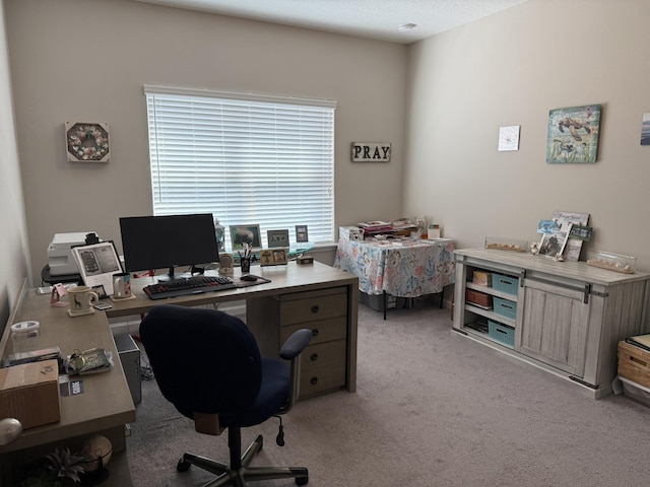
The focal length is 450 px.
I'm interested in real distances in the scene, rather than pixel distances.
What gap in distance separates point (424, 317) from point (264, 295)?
2.32m

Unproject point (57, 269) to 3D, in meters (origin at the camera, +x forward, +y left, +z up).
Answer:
(2.72, 1.60, -0.15)

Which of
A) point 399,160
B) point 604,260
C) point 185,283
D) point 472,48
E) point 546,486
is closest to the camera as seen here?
point 546,486

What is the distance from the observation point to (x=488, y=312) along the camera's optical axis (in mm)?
3633

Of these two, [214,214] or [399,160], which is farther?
[399,160]

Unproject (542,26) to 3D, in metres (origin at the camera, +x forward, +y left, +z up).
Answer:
(3.53, -1.69, 1.68)

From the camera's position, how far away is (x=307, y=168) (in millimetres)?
4605

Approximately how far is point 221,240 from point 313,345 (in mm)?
1608

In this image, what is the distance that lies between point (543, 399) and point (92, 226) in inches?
139

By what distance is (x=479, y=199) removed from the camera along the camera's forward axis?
4.22 m

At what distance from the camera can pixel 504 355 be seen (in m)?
3.43

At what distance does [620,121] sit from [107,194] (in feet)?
12.6

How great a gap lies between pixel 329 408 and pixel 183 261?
4.02 feet

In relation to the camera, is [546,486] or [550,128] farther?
[550,128]

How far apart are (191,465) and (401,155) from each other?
3.87 m

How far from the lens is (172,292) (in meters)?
2.43

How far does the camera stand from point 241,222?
4.34m

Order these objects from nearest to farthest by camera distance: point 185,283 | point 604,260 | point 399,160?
1. point 185,283
2. point 604,260
3. point 399,160

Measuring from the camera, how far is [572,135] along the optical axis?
337cm

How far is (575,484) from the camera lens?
6.75 ft

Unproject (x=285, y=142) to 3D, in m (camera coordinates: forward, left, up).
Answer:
(4.45, 0.38, 0.99)

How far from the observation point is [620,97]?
307 cm

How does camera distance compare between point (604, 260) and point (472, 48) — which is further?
point (472, 48)
